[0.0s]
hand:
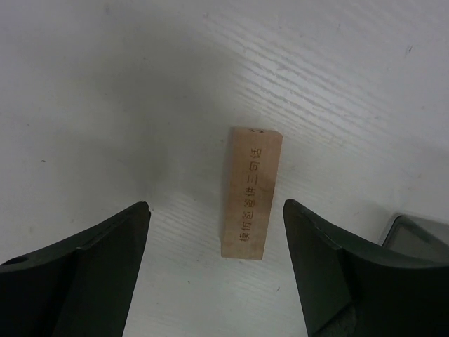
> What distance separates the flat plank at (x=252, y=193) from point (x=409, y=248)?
My estimate is 9.9 cm.
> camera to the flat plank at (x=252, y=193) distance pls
15.1 cm or so.
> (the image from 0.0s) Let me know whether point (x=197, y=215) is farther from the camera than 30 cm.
no
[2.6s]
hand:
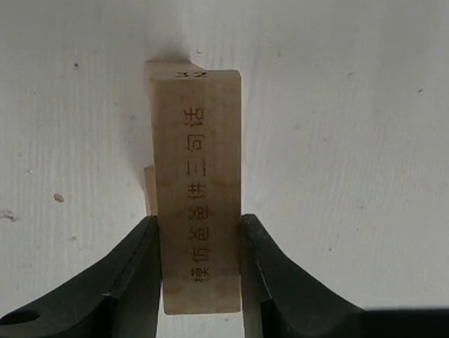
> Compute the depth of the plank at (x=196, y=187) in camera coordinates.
The plank at (x=196, y=187) sits about 13.7 cm away.
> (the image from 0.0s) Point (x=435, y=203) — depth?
About 17.2 cm from the camera.
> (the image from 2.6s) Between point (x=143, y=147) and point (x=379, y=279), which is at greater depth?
My answer is point (x=379, y=279).
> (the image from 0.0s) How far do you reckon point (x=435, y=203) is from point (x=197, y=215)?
I get 14.9 cm.
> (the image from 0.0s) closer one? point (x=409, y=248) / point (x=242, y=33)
Point (x=242, y=33), by the look of it.
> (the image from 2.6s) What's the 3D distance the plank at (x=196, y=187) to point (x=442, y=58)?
They're about 20.2 cm apart.
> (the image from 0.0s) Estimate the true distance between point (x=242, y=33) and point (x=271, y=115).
I get 4.3 cm.
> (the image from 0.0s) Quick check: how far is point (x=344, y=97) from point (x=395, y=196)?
Roughly 7.2 cm.
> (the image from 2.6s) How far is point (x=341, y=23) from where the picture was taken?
Close to 25.3 cm.
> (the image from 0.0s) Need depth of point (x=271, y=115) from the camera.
About 15.2 cm.
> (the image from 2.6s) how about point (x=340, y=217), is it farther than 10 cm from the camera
yes
